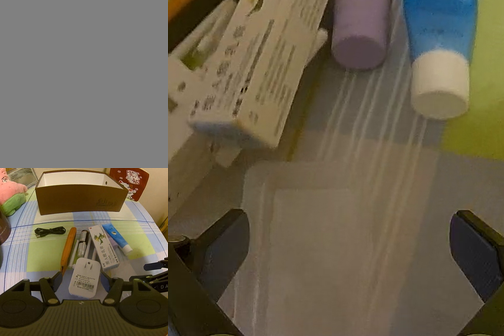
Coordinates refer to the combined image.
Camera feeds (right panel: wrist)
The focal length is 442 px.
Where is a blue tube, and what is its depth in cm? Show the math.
Pixel: (439, 23)
Edges: (406, 25), (476, 22)
Span in pixels = sqrt((476 - 406)**2 + (25 - 22)**2) = 70 px
Actual span ~ 3.7 cm
Distance = focal length * actual span / span in pixels = 442 * 3.7 / 70 = 23.4 cm
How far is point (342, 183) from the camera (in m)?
0.217
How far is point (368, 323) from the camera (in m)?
0.185
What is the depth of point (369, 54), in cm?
22.5
